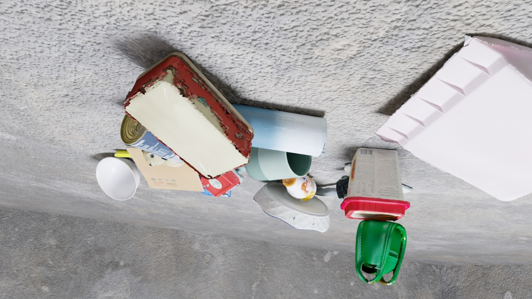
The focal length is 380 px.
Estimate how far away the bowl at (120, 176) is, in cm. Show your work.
Opposite edges: (96, 177), (140, 177)
Actual size ≈ 11.3 cm
Size in pixels = 140 - 96 = 44 px
Distance from the camera = focal length * actual size / size in pixels = 380 * 11.3 / 44 = 97.6 cm
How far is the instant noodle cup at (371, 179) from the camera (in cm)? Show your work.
Opposite edges: (375, 148), (375, 219)
Actual size ≈ 13.8 cm
Size in pixels = 219 - 148 = 71 px
Distance from the camera = focal length * actual size / size in pixels = 380 * 13.8 / 71 = 73.9 cm
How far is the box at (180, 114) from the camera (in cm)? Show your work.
Opposite edges: (143, 71), (235, 169)
Actual size ≈ 17.6 cm
Size in pixels = sqrt((235 - 143)^2 + (169 - 71)^2) = 134 px
Distance from the camera = focal length * actual size / size in pixels = 380 * 17.6 / 134 = 49.9 cm
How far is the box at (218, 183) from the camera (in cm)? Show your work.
Opposite edges: (203, 187), (242, 179)
Actual size ≈ 9.9 cm
Size in pixels = sqrt((242 - 203)^2 + (187 - 179)^2) = 40 px
Distance from the camera = focal length * actual size / size in pixels = 380 * 9.9 / 40 = 94.0 cm
